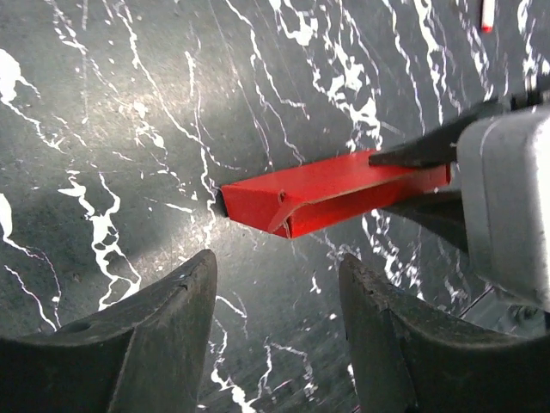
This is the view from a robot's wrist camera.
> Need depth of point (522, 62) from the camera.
That's 40.4 cm.
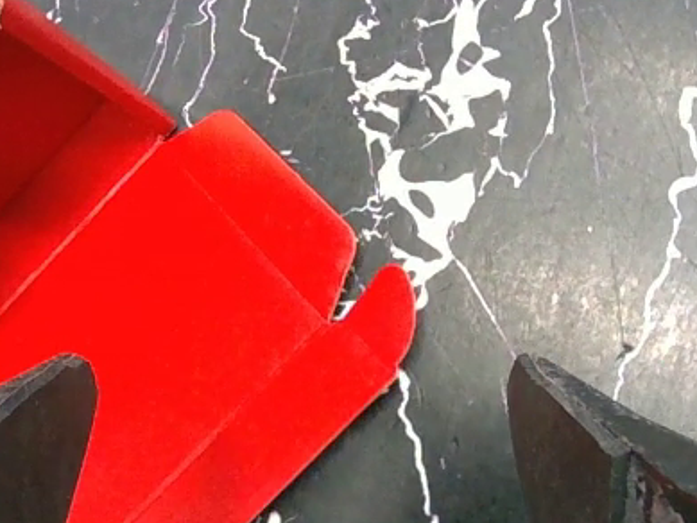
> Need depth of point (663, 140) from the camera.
That's 20.0 cm.
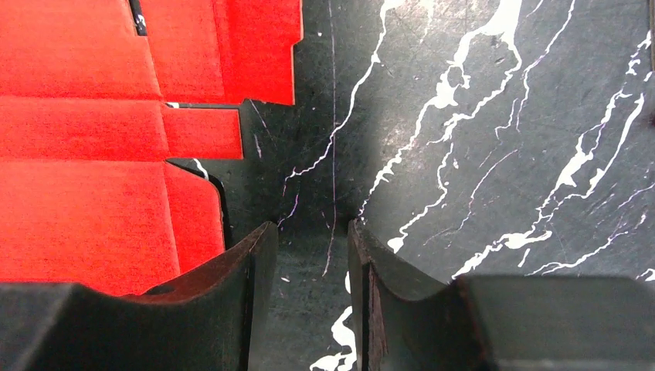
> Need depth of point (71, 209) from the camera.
That's 14.2 cm.
